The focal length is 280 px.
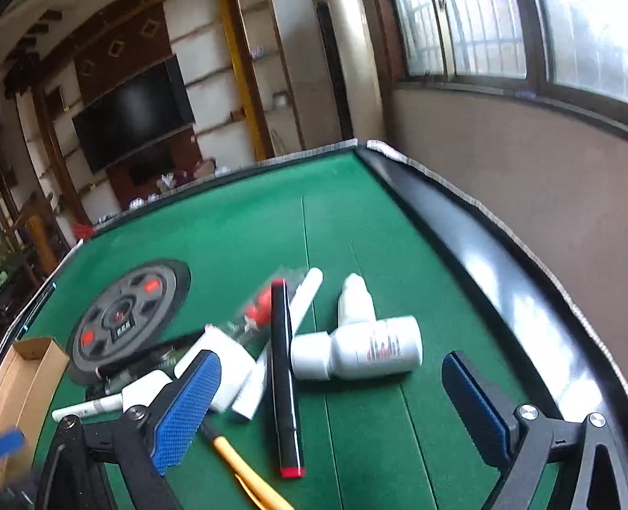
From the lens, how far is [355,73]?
5.357 feet

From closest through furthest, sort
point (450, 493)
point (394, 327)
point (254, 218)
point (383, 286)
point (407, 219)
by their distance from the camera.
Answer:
1. point (450, 493)
2. point (394, 327)
3. point (383, 286)
4. point (407, 219)
5. point (254, 218)

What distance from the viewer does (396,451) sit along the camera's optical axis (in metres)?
0.12

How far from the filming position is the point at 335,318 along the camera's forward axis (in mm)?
218

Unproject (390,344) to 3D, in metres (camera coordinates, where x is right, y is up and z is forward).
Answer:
(0.043, -0.051, 0.149)

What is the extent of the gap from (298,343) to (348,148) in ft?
1.78

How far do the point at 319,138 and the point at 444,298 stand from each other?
86.53 inches

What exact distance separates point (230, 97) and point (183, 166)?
75.8 centimetres

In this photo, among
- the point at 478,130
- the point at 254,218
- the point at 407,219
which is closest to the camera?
the point at 407,219

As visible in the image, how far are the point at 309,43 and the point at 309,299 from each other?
7.385ft

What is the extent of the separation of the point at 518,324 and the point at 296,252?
23.2cm

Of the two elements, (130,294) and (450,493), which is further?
(130,294)

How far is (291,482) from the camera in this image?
0.387 feet

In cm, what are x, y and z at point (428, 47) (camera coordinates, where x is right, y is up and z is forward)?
(74.9, 144.7, 140.9)

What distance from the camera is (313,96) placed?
6.473 feet

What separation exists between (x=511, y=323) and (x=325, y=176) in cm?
41.6

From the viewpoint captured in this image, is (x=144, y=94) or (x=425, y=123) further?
(x=144, y=94)

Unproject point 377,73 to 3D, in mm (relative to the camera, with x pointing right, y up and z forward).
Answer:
(436, 1351, 1708)

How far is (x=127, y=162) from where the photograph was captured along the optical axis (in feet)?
7.05

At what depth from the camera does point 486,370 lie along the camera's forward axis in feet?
0.47

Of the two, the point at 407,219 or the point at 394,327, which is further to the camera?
the point at 407,219

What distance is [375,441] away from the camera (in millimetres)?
130

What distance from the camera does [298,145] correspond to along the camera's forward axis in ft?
7.27
